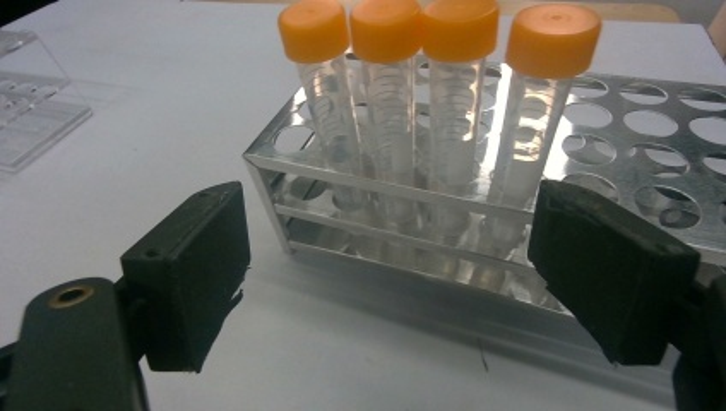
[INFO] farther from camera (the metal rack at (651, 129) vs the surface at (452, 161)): The metal rack at (651, 129).
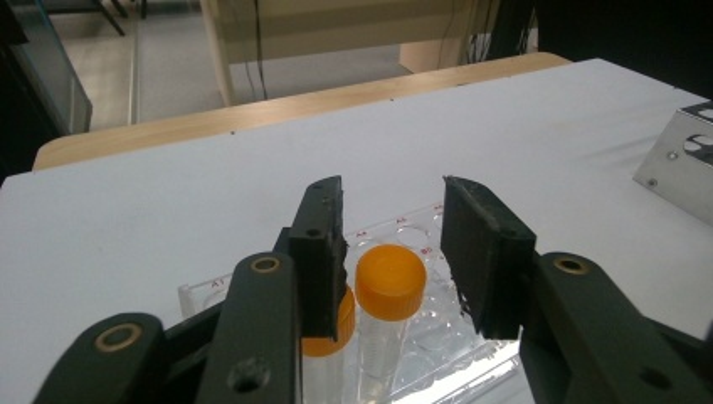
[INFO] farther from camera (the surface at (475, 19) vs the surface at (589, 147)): The surface at (475, 19).
